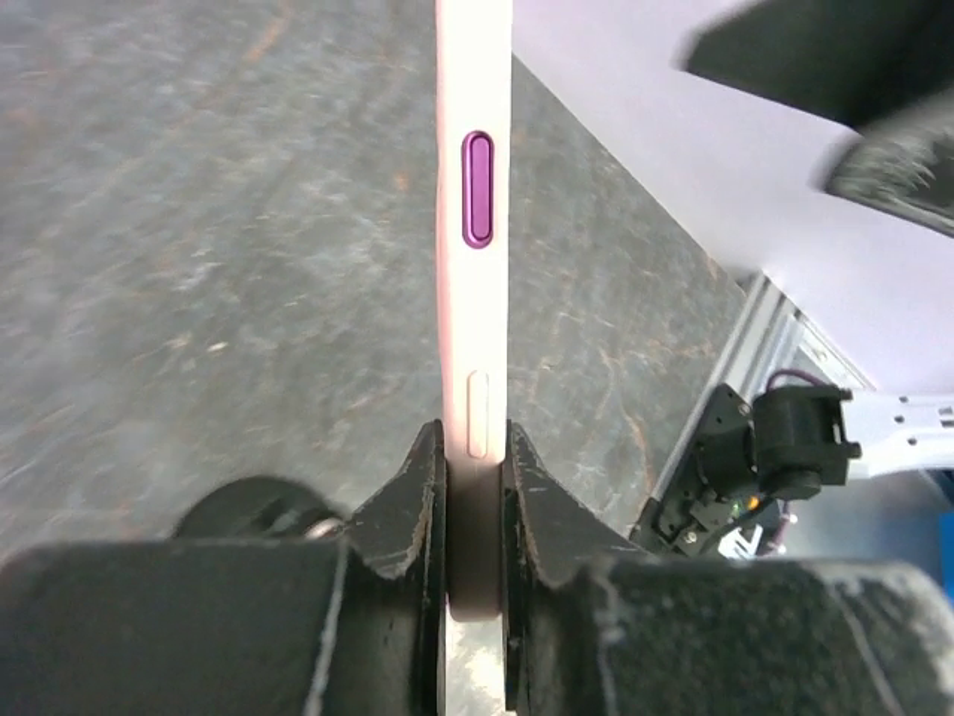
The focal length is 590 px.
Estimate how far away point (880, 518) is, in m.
0.683
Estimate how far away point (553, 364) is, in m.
0.547
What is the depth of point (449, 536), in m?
0.115
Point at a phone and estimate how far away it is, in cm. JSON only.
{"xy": [471, 26], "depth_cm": 9.3}
